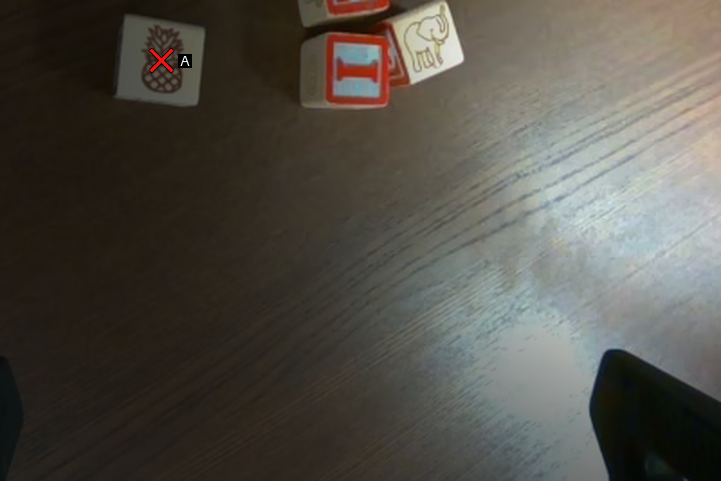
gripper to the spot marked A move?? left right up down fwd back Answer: Looks like 5.6 cm to the left, 1.5 cm up and 14.8 cm forward.
